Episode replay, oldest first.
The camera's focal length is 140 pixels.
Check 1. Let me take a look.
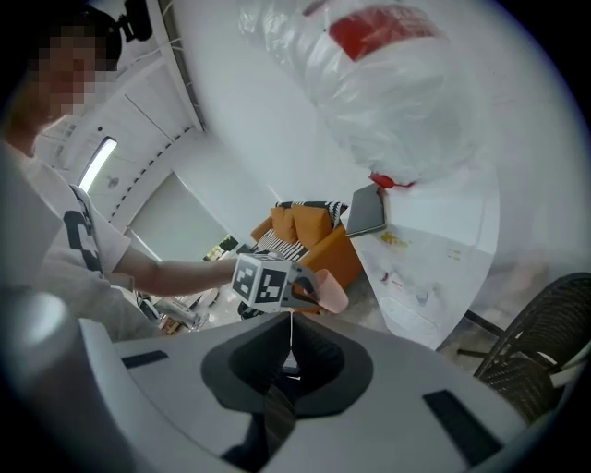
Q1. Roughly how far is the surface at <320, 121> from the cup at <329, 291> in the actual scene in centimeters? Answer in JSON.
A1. {"estimate_cm": 66.7}

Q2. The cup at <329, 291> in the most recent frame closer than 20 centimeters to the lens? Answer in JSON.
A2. {"estimate": false}

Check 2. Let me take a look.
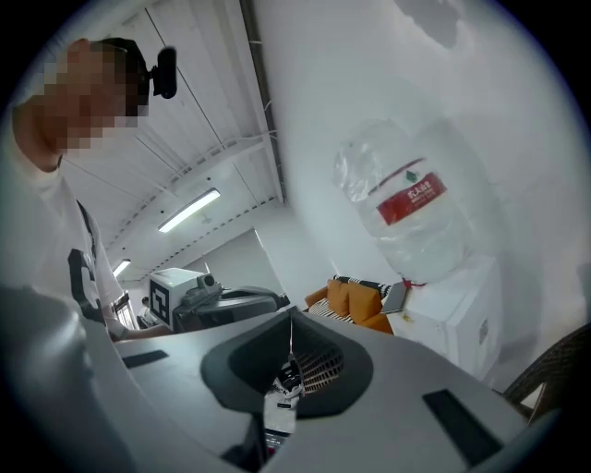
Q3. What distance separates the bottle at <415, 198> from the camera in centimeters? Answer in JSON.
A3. {"estimate_cm": 24.3}

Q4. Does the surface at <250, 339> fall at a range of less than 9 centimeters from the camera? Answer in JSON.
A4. {"estimate": true}

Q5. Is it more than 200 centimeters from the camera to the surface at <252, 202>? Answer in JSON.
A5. {"estimate": true}

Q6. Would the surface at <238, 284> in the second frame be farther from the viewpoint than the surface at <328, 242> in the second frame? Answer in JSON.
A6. {"estimate": true}

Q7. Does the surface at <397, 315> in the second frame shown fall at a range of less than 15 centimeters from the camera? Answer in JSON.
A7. {"estimate": false}

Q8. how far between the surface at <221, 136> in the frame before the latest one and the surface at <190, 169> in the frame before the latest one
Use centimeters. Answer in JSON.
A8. {"estimate_cm": 104.2}

